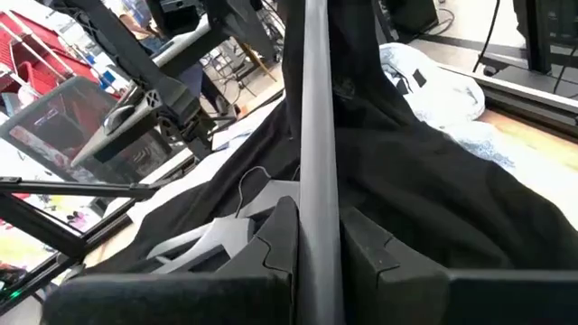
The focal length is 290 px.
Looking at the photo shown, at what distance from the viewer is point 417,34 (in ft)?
7.278

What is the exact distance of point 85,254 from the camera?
62.4cm

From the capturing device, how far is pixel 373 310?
6.5 cm

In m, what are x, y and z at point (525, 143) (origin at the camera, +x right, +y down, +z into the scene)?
(0.225, -0.018, 0.273)

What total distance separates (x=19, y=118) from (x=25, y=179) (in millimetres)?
763

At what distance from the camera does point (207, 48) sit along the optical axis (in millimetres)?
802

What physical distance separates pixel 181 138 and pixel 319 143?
51.5 centimetres

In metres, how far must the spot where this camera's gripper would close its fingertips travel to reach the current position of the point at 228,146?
0.459

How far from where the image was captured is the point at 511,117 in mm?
301

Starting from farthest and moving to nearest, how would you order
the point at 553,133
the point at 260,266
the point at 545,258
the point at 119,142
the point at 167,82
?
the point at 119,142 → the point at 167,82 → the point at 553,133 → the point at 545,258 → the point at 260,266

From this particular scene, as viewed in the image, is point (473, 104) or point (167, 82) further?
point (167, 82)

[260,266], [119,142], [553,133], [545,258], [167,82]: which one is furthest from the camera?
[119,142]

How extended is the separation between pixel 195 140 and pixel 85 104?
103.4cm

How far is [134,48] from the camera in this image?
0.486m

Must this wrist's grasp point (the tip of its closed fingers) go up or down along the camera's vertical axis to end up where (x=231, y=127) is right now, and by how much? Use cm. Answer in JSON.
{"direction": "up", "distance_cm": 8.8}

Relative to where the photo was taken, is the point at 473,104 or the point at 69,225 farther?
the point at 69,225

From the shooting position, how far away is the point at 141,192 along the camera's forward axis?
2.009 feet

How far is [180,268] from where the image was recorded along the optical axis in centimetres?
29.1

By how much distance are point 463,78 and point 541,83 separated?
3.777 feet

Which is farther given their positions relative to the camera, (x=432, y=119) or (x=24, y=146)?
(x=24, y=146)

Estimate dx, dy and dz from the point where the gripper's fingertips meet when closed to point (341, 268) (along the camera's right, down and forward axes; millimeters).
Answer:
(6, 13, -24)

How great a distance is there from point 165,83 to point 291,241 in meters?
0.528

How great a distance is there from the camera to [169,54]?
2.539 ft

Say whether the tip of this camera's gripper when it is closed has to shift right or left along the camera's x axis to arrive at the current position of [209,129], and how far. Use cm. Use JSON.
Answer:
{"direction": "left", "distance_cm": 16.9}

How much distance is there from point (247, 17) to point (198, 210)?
0.247m

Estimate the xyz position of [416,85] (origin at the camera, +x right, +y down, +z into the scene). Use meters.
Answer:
(0.170, -0.100, 0.379)

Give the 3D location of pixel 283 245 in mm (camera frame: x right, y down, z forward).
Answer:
(-1, 20, 69)
